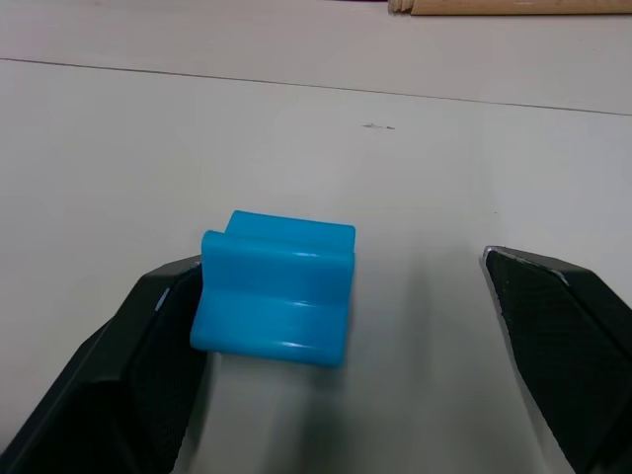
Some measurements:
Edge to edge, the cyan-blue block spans 3 centimetres.
